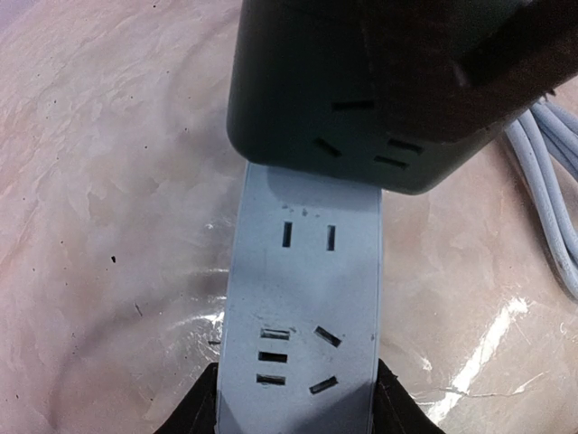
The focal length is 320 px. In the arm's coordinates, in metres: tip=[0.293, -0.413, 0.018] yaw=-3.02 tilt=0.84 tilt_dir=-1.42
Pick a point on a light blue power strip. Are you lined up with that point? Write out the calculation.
Light blue power strip: at (298, 366)
Spot straight below the gripper: (293, 375)
Offset right in the picture ≈ 0.002 m
Offset up in the picture ≈ 0.004 m
Picture right, in the arm's axes = (cos(yaw), sin(yaw)) = (cos(-3.02), sin(-3.02)) = (-0.993, -0.121)
Picture up, in the arm's axes = (-sin(yaw), cos(yaw)) = (0.121, -0.993)
Move = offset right × picture right + offset up × picture up = 0.002 × (-0.993, -0.121) + 0.004 × (0.121, -0.993) = (-0.002, -0.004) m
New position = tip + move = (0.293, -0.413) + (-0.002, -0.004) = (0.291, -0.417) m
Length of the move = √((-0.002)² + (-0.004)²) = 0.004 m
Lined up (within 0.02 m)? 0.004 < 0.02, so yes
